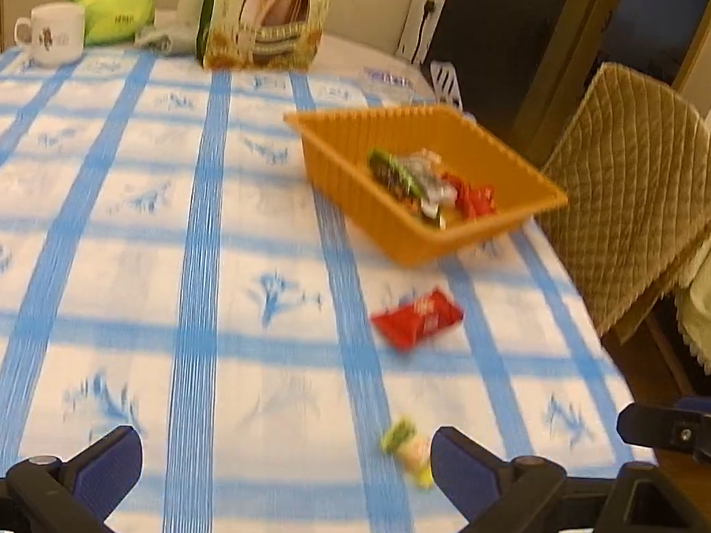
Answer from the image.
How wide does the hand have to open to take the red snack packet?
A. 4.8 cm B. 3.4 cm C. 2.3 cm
B
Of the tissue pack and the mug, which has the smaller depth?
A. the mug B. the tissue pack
A
